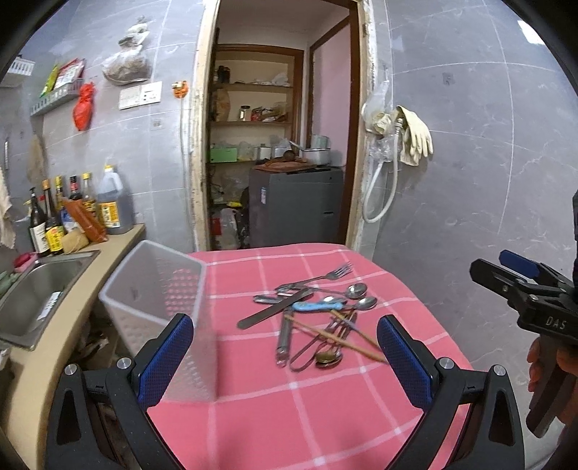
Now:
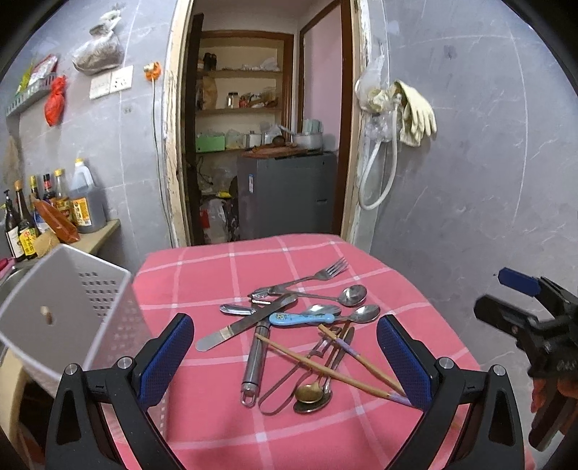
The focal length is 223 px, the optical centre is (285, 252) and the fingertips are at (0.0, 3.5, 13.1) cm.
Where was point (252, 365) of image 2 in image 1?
[284, 336]
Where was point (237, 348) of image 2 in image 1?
[269, 327]
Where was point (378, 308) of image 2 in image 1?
[375, 299]
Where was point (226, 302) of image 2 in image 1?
[257, 294]
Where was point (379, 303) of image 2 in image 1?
[376, 296]
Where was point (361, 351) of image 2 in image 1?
[363, 329]
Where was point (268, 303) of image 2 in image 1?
[291, 295]
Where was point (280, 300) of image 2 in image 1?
[300, 293]
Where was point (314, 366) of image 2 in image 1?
[329, 337]
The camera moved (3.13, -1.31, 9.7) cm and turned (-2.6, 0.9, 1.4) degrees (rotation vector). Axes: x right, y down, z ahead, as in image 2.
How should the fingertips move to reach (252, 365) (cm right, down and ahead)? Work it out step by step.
In image 1: (284, 336)
Lens distortion: too large to triangulate
Depth by eye ≈ 21.7 cm
Right of the camera ≈ -3.6 cm
Down from the camera ≈ 12.3 cm
From the fingertips = (right, down, depth) - fingertips = (-3.6, 12.3, 21.7) - (0.0, 3.5, 13.1) = (-3.6, 8.8, 8.6) cm
Between the fingers? no
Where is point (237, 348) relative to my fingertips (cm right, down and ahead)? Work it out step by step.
In image 1: (269, 327)
Lens distortion: too large to triangulate
Depth by eye ≈ 25.2 cm
Right of the camera ≈ -5.9 cm
Down from the camera ≈ 11.8 cm
From the fingertips = (right, down, depth) - fingertips = (-5.9, 11.8, 25.2) - (0.0, 3.5, 13.1) = (-5.9, 8.3, 12.1) cm
Between the fingers? no
